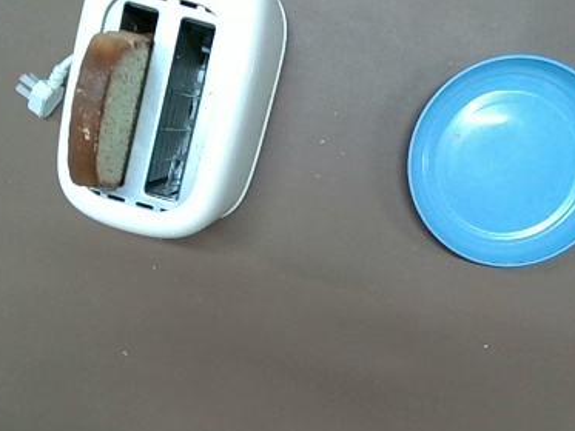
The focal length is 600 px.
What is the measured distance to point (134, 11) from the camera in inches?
17.55

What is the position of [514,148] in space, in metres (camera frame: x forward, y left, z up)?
(0.570, -0.217, 0.064)

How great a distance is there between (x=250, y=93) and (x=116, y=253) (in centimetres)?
26.6

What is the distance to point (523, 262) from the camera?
1.879 feet

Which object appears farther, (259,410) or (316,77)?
(259,410)

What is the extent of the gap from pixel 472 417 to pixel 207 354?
291 mm

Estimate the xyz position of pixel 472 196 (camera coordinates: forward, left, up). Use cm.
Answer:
(57.8, -18.0, 1.8)

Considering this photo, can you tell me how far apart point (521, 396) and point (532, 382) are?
0.019 meters

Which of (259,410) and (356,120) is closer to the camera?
(356,120)

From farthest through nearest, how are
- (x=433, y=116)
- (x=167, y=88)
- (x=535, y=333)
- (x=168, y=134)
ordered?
(x=535, y=333) > (x=433, y=116) > (x=168, y=134) > (x=167, y=88)

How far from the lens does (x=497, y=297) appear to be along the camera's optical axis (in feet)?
1.967

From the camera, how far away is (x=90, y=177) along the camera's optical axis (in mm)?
390

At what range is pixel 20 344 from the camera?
642 mm

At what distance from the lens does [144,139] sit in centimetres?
43.9

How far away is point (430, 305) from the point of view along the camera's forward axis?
1.984 ft

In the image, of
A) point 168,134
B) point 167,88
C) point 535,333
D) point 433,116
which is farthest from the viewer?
point 535,333

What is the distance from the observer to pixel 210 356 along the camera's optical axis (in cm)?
62.9

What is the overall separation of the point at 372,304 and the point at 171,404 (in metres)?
0.243

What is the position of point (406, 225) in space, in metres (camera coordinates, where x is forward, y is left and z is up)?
(0.595, -0.119, -0.010)

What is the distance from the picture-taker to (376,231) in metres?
0.598

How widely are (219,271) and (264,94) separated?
19.6 cm

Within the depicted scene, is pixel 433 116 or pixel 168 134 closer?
pixel 168 134

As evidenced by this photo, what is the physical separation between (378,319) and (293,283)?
0.095 meters
